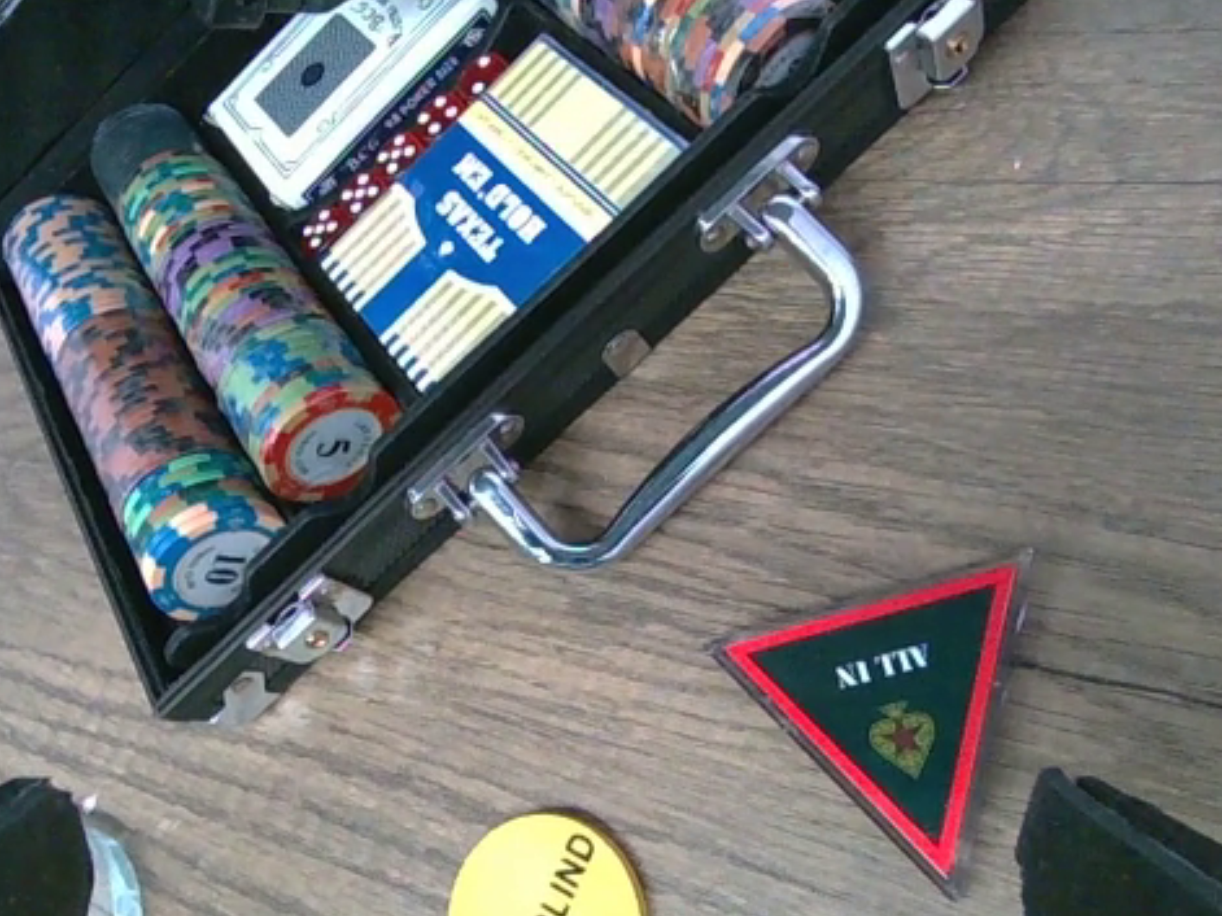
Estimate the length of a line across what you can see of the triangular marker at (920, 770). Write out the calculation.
Physical span ≈ 5.8 cm
Endpoints: (870, 599), (956, 893)
Span in pixels = √((956 - 870)² + (893 - 599)²) = 306 px
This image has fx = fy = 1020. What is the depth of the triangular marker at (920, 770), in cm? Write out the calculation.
Depth = focal length · physical span / span in pixels = 1020 · 5.8 / 306 = 19.3 cm
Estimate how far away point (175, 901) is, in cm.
27.3
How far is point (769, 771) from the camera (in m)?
0.216
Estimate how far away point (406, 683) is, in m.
0.264
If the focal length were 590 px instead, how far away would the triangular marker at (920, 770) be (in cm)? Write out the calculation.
Depth = focal length · physical span / span in pixels = 590 · 5.8 / 306 = 11.2 cm
